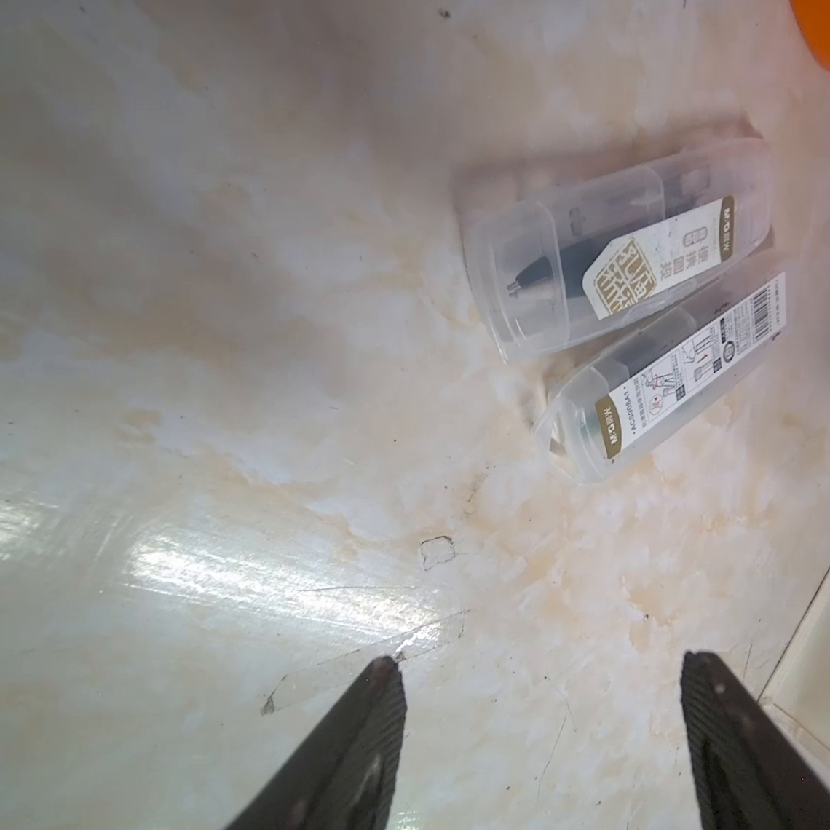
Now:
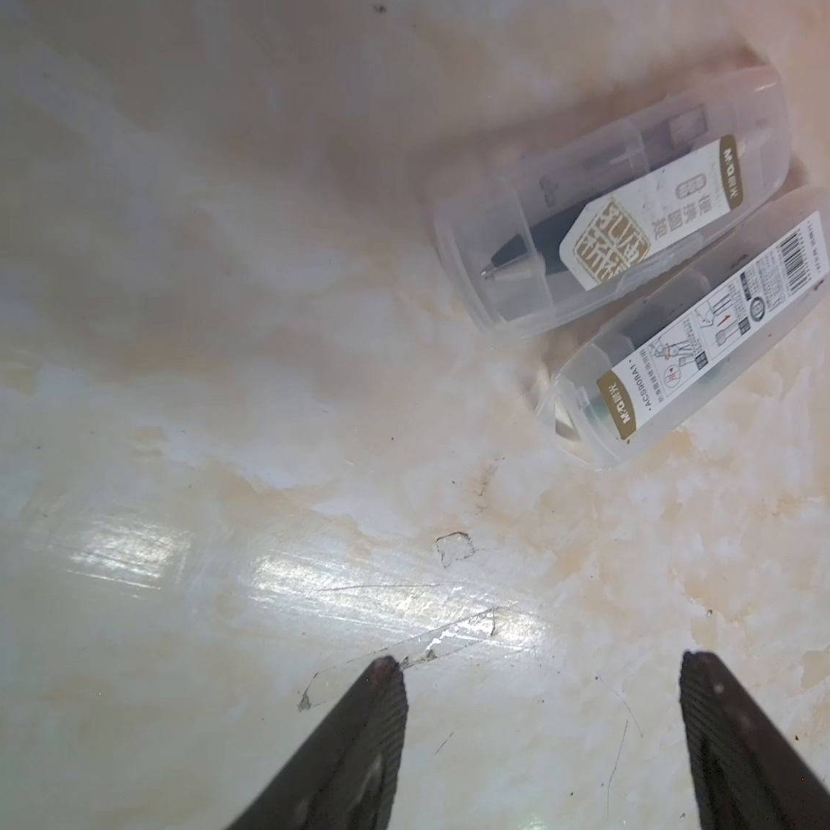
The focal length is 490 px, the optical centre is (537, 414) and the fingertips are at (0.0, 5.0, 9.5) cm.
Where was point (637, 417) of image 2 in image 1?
[623, 439]
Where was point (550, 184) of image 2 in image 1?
[578, 215]
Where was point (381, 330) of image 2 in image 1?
[399, 331]
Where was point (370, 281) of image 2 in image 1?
[396, 282]
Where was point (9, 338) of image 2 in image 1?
out of view
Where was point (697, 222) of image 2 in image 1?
[695, 269]
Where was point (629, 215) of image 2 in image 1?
[644, 255]
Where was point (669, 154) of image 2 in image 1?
[678, 203]
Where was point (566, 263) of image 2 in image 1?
[586, 292]
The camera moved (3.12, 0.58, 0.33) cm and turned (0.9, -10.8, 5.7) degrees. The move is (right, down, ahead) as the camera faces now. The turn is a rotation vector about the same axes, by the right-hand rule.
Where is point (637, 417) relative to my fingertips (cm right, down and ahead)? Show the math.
In image 1: (623, 439)
Lens distortion: small
With the camera's turn undone = (623, 439) rotated by (-0.9, 10.8, -5.7) degrees = (725, 434)
Parallax in x = 725 - 637 = 88 px
Pixels from centre = 725 - 537 = 188 px
Depth = (focal length · move right - pixels from centre · move ahead) / parallax = (490 · 3.12 - 188 · 0.33) / 88 = (1528.8 - 62.04) / 88 = 1466.76 / 88 = 16.7 cm
Right of the camera = (x - centre x) · depth / focal length = (637 - 537) · 16.7 / 490 = 3.4 cm
Down from the camera = (y - centre y) · depth / focal length = (417 - 414) · 16.7 / 490 = 0.1 cm
Offset = (right, down, depth) - fingertips = (3.4, 0.1, 16.7) - (0.0, 5.0, 9.5) = (3.4, -4.9, 7.2) cm
Between the fingers? no
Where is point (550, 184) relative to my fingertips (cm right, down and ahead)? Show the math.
In image 1: (578, 215)
Lens distortion: small
With the camera's turn undone = (578, 215) rotated by (-0.9, 10.8, -5.7) degrees = (652, 210)
Parallax in x = 652 - 550 = 102 px
Pixels from centre = 652 - 537 = 115 px
Depth = (focal length · move right - pixels from centre · move ahead) / parallax = (490 · 3.12 - 115 · 0.33) / 102 = (1528.8 - 37.95) / 102 = 1490.85 / 102 = 14.6 cm
Right of the camera ≈ 0.4 cm
Down from the camera ≈ -6.4 cm
Offset = (right, down, depth) - fingertips = (0.4, -6.4, 14.6) - (0.0, 5.0, 9.5) = (0.4, -11.4, 5.1) cm
Between the fingers? no
